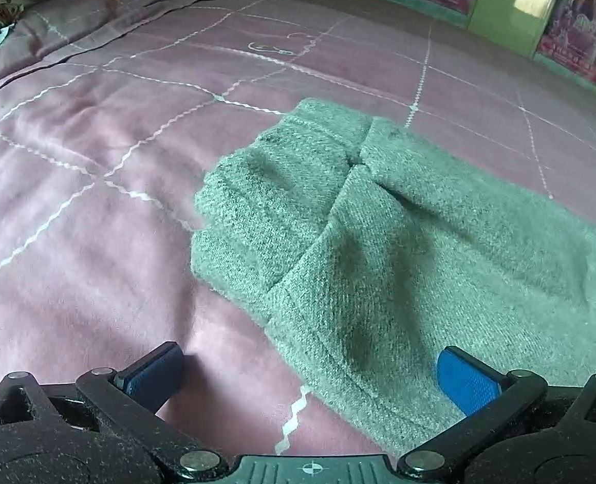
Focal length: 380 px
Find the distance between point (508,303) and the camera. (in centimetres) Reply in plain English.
In this image, the depth of point (508,303) is roughly 16.3 centimetres.
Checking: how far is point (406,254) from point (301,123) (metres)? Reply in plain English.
Straight-line distance, point (406,254) to point (301,123): 0.089 metres.
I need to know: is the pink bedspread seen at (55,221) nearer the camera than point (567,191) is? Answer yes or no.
yes
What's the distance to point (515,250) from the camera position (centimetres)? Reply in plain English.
The camera sees point (515,250) at a depth of 18.3 centimetres.
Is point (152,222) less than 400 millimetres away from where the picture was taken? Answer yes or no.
yes
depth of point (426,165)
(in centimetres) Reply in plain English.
Along the camera's viewing axis, point (426,165) is 19.3 centimetres out.
